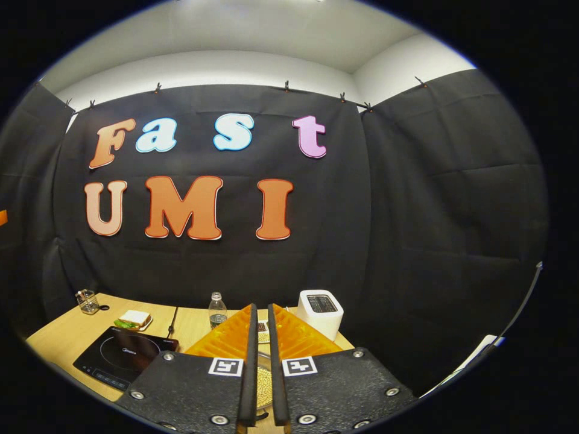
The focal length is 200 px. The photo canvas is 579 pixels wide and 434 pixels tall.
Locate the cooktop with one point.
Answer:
(126, 355)

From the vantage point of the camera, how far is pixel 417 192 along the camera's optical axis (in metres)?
0.741

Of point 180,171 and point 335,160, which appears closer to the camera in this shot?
point 180,171

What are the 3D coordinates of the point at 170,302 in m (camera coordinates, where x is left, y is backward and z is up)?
(0.546, -0.706, -0.468)

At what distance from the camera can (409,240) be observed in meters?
0.747

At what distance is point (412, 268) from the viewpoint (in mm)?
698

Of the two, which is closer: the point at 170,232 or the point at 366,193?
the point at 170,232

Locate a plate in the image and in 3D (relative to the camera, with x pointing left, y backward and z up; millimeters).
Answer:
[147,325], at (476, -435, -435)

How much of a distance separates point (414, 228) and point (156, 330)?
1.117 metres

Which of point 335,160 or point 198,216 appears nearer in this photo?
point 198,216

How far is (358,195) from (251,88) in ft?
2.989

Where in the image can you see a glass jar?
(87, 301)

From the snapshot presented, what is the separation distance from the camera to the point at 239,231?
82.9 centimetres

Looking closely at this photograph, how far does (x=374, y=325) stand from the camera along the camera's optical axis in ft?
2.519

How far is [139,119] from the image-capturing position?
0.667m

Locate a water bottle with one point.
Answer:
(217, 308)

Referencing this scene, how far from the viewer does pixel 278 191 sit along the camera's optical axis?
0.884m

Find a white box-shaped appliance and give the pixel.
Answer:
(320, 310)

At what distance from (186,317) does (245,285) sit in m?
0.325

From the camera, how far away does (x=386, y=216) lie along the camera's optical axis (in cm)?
89.4

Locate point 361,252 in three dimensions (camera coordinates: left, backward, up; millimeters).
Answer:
(-385, -959, -206)

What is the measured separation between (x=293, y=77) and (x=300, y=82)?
0.231 ft
